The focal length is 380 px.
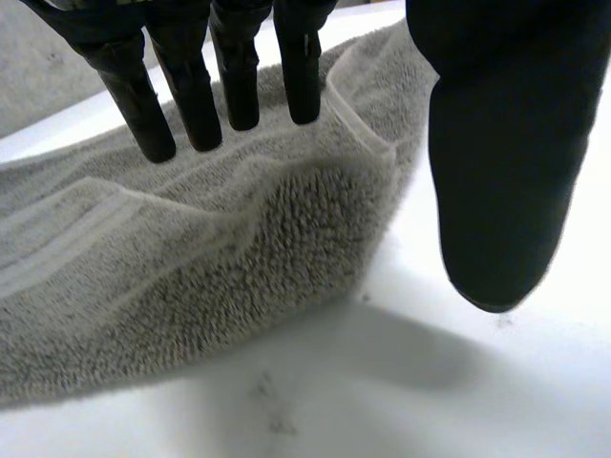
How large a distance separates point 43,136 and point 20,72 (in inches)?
5.21

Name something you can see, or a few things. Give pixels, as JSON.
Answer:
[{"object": "towel", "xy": [240, 248]}]

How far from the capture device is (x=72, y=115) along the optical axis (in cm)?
59.4

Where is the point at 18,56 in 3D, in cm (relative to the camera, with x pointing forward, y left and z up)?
(57.4, 44.4, 27.1)

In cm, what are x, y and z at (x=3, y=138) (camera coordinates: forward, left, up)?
(57.3, 46.8, 14.4)

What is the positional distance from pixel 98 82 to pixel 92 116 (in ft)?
0.465

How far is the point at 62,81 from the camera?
2.048 feet

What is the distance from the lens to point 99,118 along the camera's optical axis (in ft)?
1.823

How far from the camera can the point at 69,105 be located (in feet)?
2.085

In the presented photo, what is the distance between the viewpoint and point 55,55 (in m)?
0.610

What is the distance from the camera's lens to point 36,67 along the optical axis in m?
0.594

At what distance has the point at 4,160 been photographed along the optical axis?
49.2cm

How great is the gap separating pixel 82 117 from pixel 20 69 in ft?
0.412

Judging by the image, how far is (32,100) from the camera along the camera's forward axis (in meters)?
0.599
